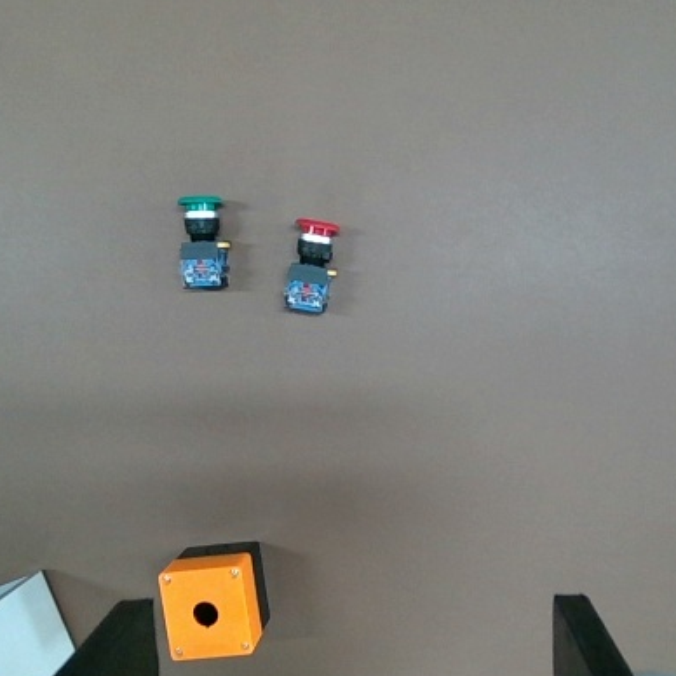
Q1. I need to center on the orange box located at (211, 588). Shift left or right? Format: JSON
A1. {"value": "left"}

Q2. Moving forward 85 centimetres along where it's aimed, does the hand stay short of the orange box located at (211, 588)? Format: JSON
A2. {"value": false}

